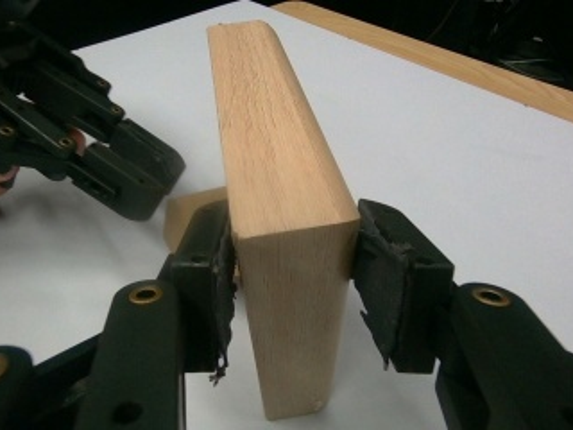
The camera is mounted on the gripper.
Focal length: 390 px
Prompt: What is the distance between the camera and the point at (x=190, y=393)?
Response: 6.8 in.

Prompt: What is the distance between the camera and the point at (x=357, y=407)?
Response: 6.7 in.

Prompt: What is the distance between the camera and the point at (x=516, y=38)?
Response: 66.4 in.

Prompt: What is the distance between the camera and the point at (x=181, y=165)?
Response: 8.0 in.

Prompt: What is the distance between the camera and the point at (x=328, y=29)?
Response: 20.0 in.

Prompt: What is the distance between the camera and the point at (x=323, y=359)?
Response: 4.7 in.

